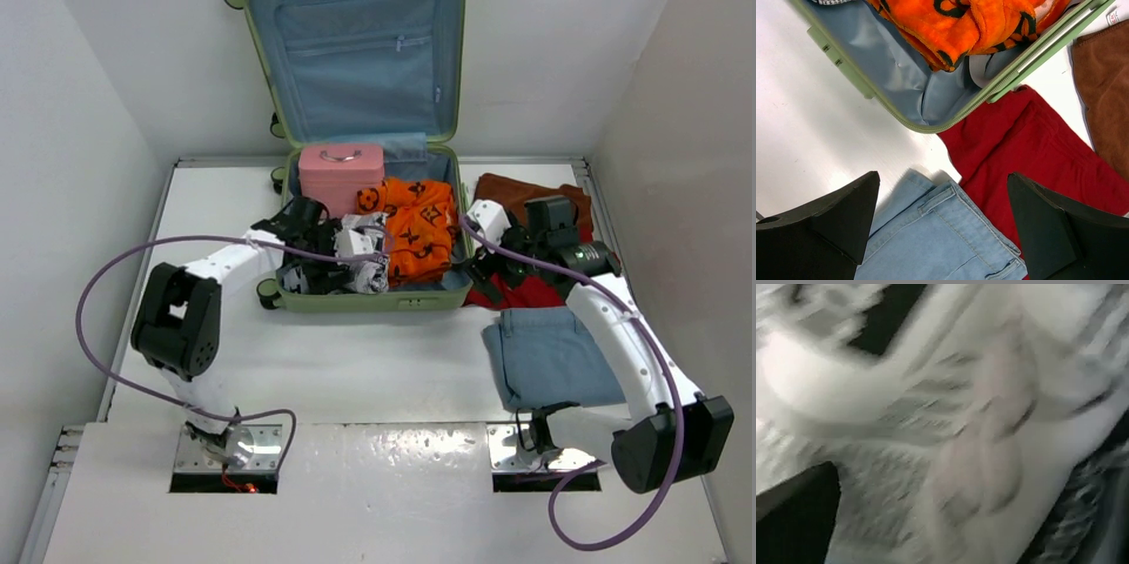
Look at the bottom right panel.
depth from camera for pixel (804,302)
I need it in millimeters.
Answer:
129
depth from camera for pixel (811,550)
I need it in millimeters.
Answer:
135
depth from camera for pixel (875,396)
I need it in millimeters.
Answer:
142
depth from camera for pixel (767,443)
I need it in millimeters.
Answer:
151
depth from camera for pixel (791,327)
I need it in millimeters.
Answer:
134
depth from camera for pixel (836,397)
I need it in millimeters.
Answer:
141
